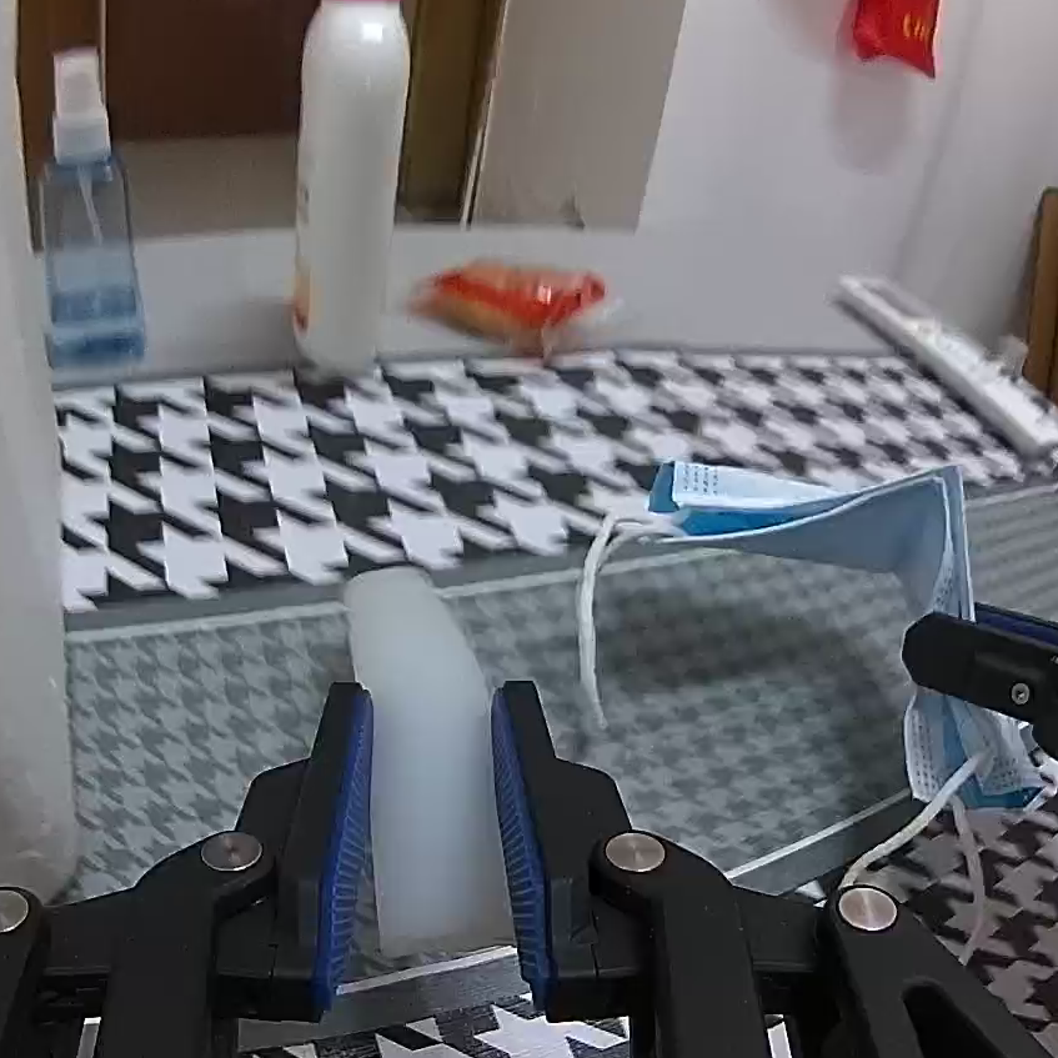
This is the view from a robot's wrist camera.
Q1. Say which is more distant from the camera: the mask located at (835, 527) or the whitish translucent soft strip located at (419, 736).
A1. mask

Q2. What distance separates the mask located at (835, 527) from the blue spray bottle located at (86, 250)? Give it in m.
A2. 0.277

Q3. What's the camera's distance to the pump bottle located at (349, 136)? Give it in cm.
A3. 24.3

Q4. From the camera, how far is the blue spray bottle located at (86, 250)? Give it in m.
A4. 0.270

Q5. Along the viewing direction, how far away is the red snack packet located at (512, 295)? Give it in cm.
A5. 33.6

